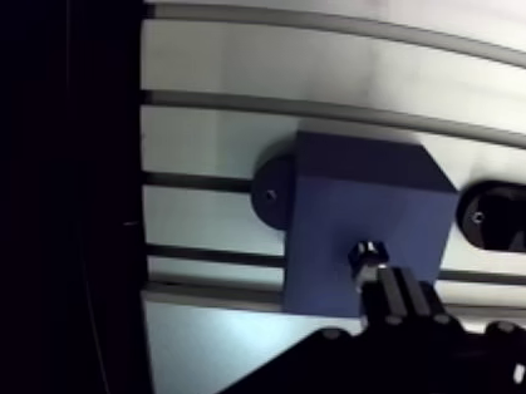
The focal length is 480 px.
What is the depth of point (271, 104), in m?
0.27
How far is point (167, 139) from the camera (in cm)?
26.6
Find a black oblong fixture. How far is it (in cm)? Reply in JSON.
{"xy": [516, 218], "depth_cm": 26.7}
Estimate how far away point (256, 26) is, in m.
0.24
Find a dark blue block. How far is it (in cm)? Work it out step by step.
Location: (375, 192)
Edge pixels: (290, 221), (446, 237)
Size in pixels = √((446 − 290)² + (237 − 221)²) = 157 px
Real size ≈ 7.4 cm
Depth = focal length × real size ÷ size in pixels = 480 × 7.4 ÷ 157 = 22.6 cm
